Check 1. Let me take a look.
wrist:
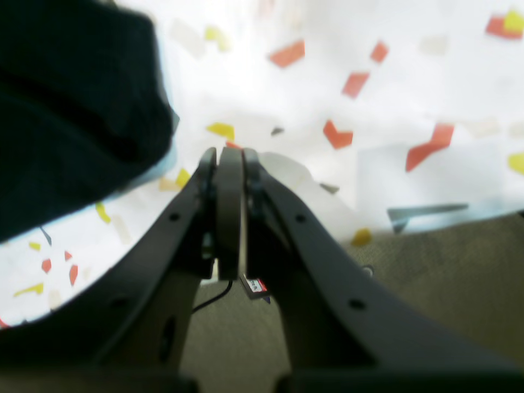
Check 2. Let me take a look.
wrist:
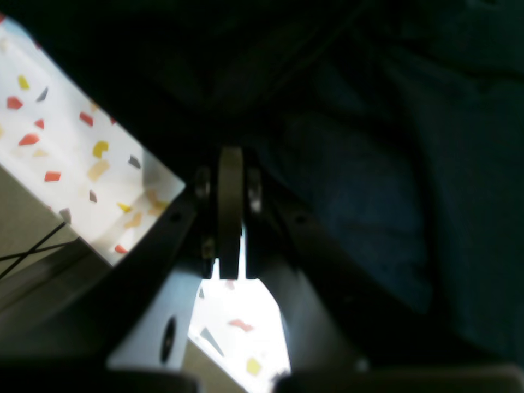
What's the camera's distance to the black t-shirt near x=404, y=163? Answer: 6.5 inches.
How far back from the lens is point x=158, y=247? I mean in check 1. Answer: 2.8 inches.
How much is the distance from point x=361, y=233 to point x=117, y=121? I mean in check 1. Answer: 4.4 inches.
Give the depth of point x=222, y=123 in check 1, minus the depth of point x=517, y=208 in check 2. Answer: -1.8 inches.
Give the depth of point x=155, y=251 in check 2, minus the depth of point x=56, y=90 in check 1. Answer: -2.0 inches.
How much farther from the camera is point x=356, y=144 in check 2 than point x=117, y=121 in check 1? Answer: 1.7 inches.
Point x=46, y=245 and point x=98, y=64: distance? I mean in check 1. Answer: 4.5 inches.
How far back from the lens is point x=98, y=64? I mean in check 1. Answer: 4.6 inches.
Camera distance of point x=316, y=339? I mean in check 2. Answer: 2.4 inches.
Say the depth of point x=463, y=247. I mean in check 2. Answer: 6.8 inches.
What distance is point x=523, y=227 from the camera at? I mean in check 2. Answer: 6.9 inches.
